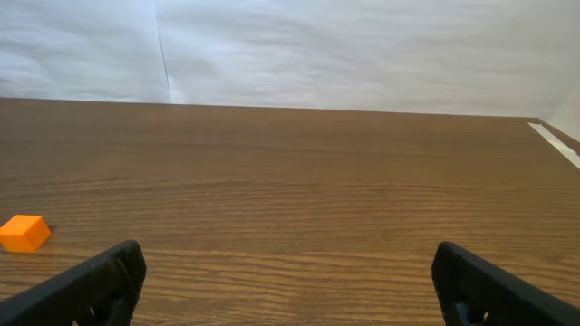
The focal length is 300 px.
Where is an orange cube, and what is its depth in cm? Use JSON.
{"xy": [24, 232], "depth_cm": 28.2}
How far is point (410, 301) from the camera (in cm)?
26.9
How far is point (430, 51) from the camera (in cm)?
55.4
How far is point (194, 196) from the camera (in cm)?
37.6
